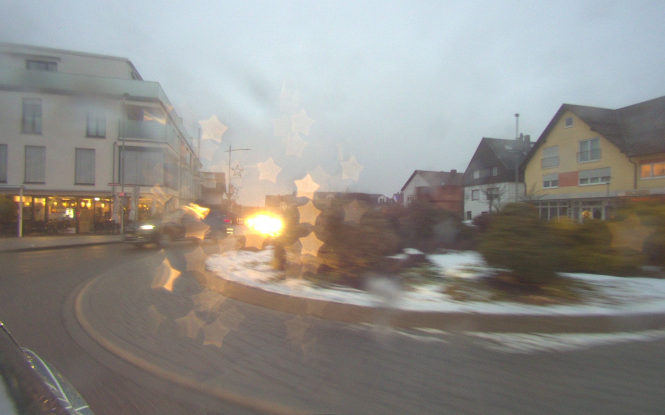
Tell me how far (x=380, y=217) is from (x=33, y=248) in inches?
604

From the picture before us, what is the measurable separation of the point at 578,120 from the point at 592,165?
4573 mm

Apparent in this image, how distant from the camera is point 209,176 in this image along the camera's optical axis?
73674 mm

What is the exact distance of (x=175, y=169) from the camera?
1120 inches

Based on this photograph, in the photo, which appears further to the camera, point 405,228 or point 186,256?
point 186,256

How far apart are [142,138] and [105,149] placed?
7.95 ft

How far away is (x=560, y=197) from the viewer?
34910mm

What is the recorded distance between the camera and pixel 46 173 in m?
23.0

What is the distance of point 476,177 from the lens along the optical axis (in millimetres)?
49355

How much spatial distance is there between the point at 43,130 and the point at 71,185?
388 cm

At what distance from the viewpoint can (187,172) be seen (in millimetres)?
37054

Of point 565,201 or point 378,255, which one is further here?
point 565,201

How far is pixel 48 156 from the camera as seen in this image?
905 inches

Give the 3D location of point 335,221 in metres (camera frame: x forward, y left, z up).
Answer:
(6.35, -0.15, -0.27)

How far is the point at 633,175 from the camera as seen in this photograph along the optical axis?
28316mm

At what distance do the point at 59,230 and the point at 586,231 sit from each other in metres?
28.9

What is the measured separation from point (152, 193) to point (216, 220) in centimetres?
1097

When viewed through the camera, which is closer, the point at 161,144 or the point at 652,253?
the point at 652,253

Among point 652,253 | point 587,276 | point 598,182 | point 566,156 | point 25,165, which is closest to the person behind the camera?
point 587,276

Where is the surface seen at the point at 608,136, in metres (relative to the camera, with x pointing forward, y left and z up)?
(30.19, -24.58, 5.97)

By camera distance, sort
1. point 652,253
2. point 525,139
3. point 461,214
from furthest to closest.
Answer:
1. point 525,139
2. point 461,214
3. point 652,253

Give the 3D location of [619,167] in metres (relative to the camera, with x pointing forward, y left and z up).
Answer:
(29.45, -24.88, 3.21)

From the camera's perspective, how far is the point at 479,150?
48.5 meters
